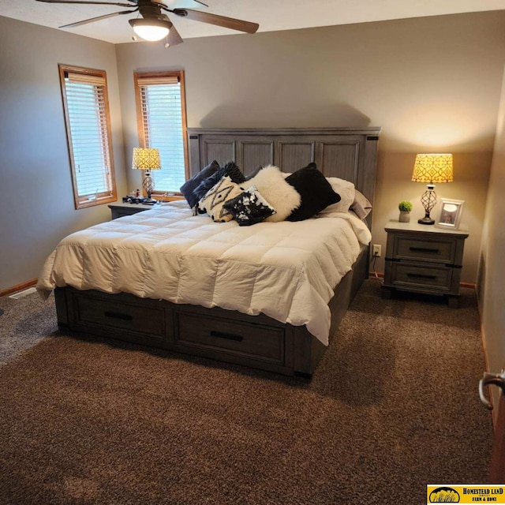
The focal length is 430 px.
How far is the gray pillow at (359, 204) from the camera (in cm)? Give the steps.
Edges: (354, 193), (372, 210)
True size: about 23.2 cm
Size in the image = sqrt((372 - 354)^2 + (210 - 193)^2) = 25 px
Distance from the camera = focal length * true size / size in the image = 430 * 23.2 / 25 = 399.0 cm
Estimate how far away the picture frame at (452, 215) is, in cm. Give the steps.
Edges: (453, 199), (447, 227)
True size: about 25.3 cm
Size in the image = sqrt((453 - 447)^2 + (227 - 199)^2) = 29 px
Distance from the camera = focal length * true size / size in the image = 430 * 25.3 / 29 = 375.1 cm
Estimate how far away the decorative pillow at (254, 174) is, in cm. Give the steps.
Edges: (245, 180), (262, 166)
True size: about 21.9 cm
Size in the image = sqrt((262 - 245)^2 + (180 - 166)^2) = 22 px
Distance from the camera = focal length * true size / size in the image = 430 * 21.9 / 22 = 428.0 cm
